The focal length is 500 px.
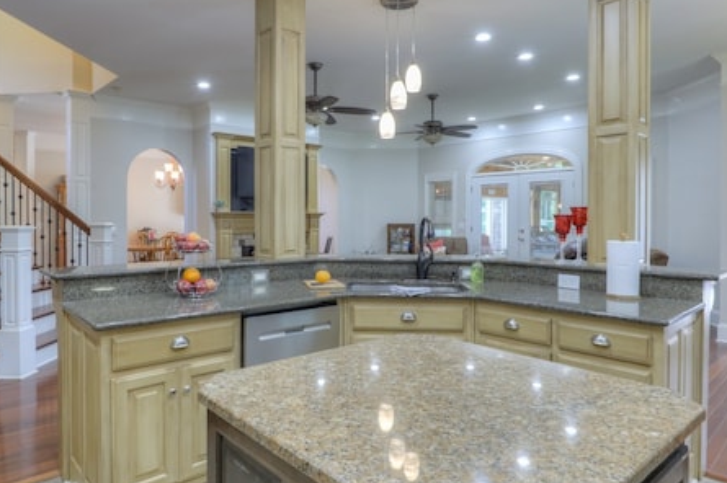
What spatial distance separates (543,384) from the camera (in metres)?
1.33

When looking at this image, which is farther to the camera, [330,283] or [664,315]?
[330,283]

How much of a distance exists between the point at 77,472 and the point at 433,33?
4.25m

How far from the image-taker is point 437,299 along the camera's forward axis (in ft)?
9.22

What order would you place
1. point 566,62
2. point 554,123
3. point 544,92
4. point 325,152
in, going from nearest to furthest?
1. point 566,62
2. point 544,92
3. point 554,123
4. point 325,152

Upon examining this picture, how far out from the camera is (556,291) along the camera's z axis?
294cm

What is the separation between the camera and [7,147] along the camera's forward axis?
22.2 ft

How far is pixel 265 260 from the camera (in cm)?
329

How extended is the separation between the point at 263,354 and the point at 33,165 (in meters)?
9.51

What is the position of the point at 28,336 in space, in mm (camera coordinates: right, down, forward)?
(-2775, 790, 3960)

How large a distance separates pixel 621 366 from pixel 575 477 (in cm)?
162

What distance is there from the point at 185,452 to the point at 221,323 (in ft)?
1.92

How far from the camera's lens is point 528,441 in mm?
985

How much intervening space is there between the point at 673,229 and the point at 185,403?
262 inches

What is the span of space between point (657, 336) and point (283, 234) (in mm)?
2206

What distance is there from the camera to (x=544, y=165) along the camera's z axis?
853 cm

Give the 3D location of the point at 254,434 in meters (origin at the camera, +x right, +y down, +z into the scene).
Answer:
(-0.23, 0.40, 1.03)

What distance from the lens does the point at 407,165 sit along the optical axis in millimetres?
10295

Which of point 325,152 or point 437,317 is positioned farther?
point 325,152

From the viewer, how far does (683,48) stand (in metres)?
5.09

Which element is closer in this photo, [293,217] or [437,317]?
[437,317]

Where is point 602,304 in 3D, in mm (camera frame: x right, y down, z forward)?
(1156, 306, 2524)

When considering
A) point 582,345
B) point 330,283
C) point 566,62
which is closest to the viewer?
point 582,345
